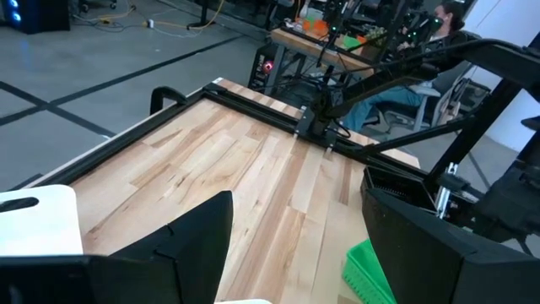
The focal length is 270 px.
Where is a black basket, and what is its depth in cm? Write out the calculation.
Location: (406, 188)
Edge pixels: (362, 182), (429, 195)
Apparent size = √((429 - 362)² + (195 - 182)²) = 68 px
Real size ≈ 17.0 cm
Depth = focal length × real size / apparent size = 270 × 17.0 / 68 = 67.5 cm
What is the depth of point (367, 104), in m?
2.455
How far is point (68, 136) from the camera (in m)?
1.749
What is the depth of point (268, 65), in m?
2.896
